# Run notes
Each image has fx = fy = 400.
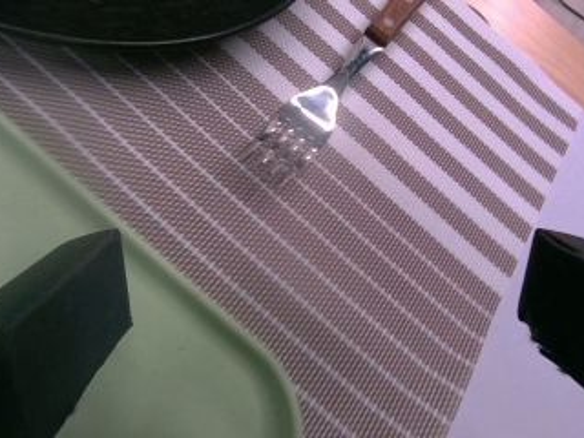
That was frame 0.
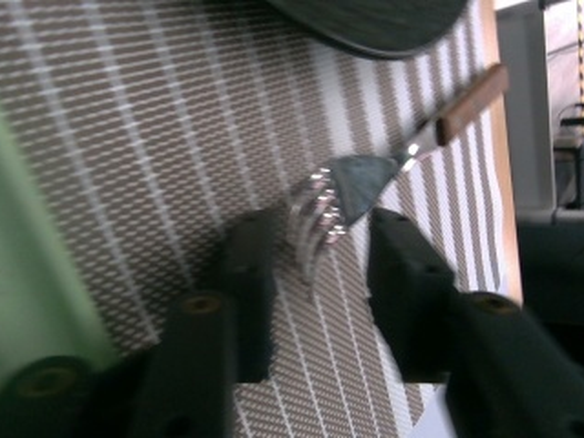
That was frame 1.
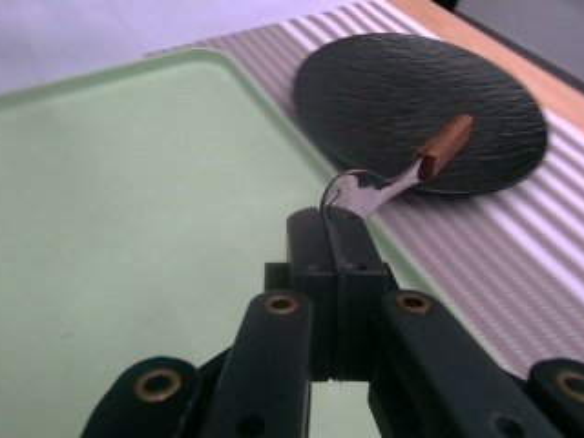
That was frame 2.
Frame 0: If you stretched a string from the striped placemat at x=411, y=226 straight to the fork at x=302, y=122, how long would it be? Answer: 65 mm
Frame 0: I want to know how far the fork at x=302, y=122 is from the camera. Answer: 170 mm
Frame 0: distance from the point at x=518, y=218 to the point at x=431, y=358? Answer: 89 mm
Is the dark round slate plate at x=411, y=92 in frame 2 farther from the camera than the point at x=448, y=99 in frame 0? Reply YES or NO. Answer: YES
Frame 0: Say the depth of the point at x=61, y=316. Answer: 65 mm
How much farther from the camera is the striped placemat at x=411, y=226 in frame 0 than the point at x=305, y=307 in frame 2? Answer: 100 mm
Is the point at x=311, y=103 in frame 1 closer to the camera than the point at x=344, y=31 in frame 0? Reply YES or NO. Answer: YES
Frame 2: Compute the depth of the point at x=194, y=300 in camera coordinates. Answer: 227 mm
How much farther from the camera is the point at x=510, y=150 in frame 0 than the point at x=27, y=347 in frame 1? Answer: 140 mm
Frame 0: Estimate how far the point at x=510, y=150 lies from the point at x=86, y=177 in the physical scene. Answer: 201 mm
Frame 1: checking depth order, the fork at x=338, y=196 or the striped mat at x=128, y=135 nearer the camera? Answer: The striped mat
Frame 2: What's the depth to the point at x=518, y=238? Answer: 274 mm
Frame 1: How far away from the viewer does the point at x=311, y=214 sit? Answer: 117 mm
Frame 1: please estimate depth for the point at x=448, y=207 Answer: 186 mm
